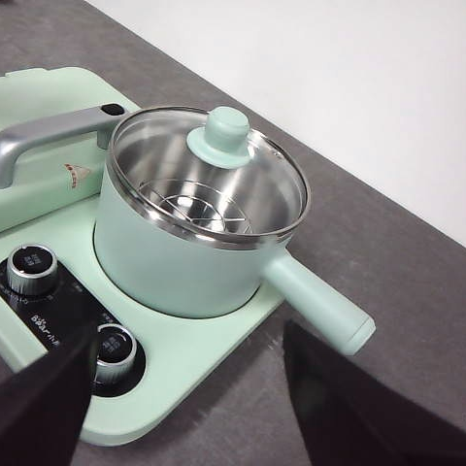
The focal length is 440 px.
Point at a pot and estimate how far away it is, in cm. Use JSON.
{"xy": [205, 201], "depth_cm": 39.0}
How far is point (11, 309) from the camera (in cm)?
30.0
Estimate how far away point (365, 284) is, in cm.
51.5
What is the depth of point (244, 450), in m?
0.334
